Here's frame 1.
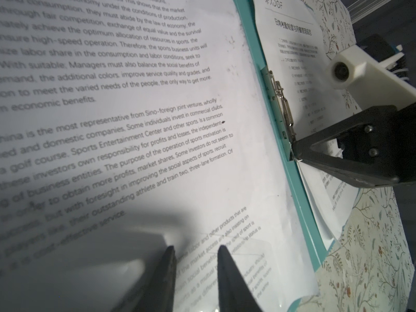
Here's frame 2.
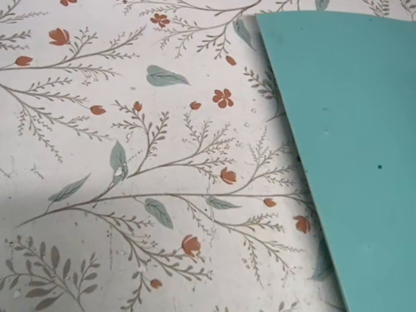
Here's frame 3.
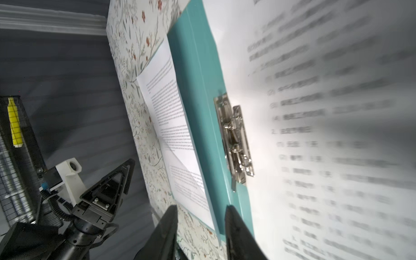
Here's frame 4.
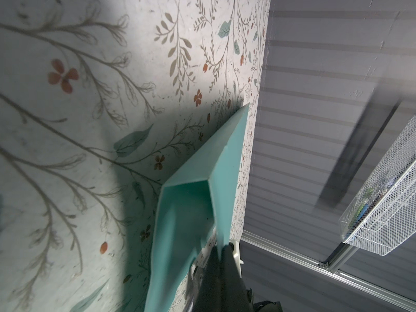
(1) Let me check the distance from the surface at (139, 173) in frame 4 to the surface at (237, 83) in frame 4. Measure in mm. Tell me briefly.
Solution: Around 232 millimetres.
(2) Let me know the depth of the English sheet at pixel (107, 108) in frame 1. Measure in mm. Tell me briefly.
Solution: 88 millimetres, roughly.
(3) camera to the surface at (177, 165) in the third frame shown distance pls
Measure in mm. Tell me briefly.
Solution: Maybe 321 millimetres.
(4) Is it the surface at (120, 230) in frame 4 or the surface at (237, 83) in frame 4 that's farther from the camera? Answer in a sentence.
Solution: My answer is the surface at (237, 83) in frame 4.
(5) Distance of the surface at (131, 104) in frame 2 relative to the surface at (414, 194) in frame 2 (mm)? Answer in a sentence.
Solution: That's roughly 204 millimetres.
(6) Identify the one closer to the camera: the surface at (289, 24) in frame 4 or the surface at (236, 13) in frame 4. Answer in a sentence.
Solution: The surface at (236, 13) in frame 4 is in front.
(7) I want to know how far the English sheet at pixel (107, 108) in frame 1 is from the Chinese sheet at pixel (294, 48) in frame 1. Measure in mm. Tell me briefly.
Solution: Just about 246 millimetres.
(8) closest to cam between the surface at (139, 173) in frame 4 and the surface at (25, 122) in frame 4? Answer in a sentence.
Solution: The surface at (25, 122) in frame 4 is closest.
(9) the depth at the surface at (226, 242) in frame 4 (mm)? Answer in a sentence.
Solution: The camera is 117 millimetres from the surface at (226, 242) in frame 4.
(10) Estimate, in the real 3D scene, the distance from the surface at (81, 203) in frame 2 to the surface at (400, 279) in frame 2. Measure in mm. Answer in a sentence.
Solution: My estimate is 200 millimetres.
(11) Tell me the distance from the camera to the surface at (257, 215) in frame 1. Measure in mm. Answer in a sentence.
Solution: The camera is 144 millimetres from the surface at (257, 215) in frame 1.
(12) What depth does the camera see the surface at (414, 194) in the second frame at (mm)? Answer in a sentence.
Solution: The surface at (414, 194) in the second frame sits about 293 millimetres away.
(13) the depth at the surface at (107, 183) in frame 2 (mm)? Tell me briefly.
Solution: Close to 240 millimetres.
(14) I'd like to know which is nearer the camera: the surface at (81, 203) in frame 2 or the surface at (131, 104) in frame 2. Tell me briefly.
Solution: Closer: the surface at (81, 203) in frame 2
